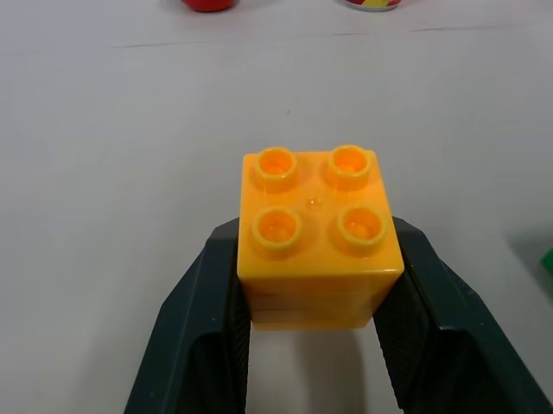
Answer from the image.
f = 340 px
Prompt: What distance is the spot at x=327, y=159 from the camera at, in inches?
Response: 3

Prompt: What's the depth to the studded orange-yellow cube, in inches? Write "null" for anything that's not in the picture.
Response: 3

